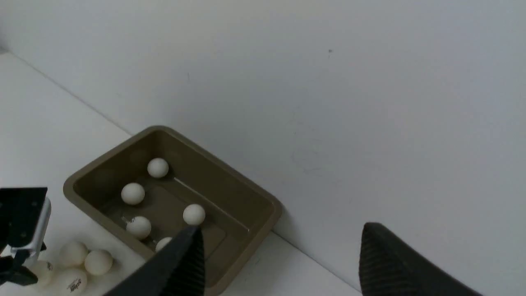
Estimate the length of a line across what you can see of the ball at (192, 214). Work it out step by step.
Actual span ≈ 3.9 cm
Edges: (183, 214), (205, 214)
Span in pixels = 205 - 183 = 22 px
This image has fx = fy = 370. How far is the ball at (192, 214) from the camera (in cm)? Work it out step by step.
Depth = focal length * actual span / span in pixels = 370 * 3.9 / 22 = 65.6 cm
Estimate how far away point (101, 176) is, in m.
0.646
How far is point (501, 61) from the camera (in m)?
0.387
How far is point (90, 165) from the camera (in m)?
0.626
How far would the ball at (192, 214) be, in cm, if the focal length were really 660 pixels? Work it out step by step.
Depth = focal length * actual span / span in pixels = 660 * 3.9 / 22 = 117.0 cm
